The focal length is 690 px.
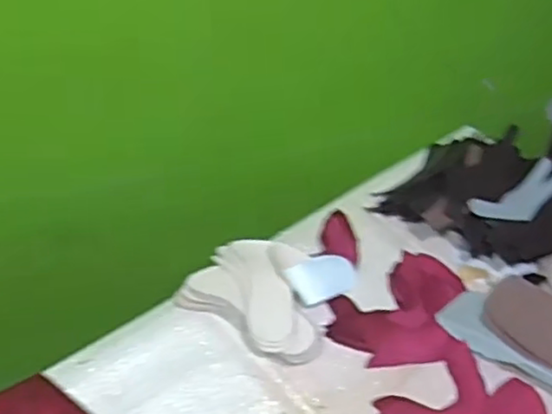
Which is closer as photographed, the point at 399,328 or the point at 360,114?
the point at 399,328

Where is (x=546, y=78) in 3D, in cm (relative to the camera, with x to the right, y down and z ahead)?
(77.2, -36.9, 191.9)

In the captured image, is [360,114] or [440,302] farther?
[360,114]

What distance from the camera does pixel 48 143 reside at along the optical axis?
170.5 centimetres

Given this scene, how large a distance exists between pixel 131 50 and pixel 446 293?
1.19 meters

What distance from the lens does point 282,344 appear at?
30.32 inches

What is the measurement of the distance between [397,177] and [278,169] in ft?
2.69

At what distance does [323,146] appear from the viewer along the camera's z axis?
5.850 ft

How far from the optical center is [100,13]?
170.4cm

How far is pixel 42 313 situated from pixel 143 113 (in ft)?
1.83

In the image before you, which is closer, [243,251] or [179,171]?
[243,251]

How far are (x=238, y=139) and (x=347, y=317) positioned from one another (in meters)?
1.06

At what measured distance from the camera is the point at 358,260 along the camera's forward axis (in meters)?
0.88

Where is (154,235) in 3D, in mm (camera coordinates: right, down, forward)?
(-319, 76, 1856)

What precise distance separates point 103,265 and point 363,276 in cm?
110.6

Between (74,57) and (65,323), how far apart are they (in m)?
0.65

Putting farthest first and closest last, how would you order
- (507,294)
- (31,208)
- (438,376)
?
(31,208), (507,294), (438,376)

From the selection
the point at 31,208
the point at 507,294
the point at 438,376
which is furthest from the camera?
the point at 31,208

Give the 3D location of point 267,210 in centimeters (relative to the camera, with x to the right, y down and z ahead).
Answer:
(-2.2, 0.9, 184.7)

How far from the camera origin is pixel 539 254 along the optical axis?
828mm

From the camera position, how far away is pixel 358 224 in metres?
0.92

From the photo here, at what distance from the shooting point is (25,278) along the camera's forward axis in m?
1.72

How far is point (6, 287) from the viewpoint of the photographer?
66.40 inches
